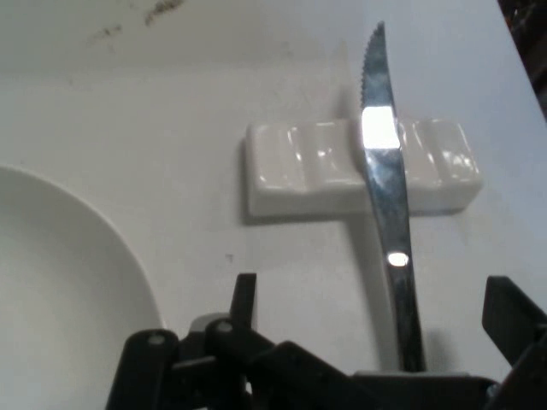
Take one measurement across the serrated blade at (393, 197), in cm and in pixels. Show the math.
Physical span ≈ 1.5 cm
Opposite edges: (371, 199), (406, 196)
Apparent span = √((406 - 371)² + (199 - 196)²) = 35 px
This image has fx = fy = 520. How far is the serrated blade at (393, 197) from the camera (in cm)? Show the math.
Distance = focal length × physical span / apparent span = 520 × 1.5 / 35 = 22.3 cm
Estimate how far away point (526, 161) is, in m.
0.259
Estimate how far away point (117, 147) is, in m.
0.238
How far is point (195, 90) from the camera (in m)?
0.258
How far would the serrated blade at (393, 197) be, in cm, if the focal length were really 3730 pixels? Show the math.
Distance = focal length × physical span / apparent span = 3730 × 1.5 / 35 = 159.9 cm
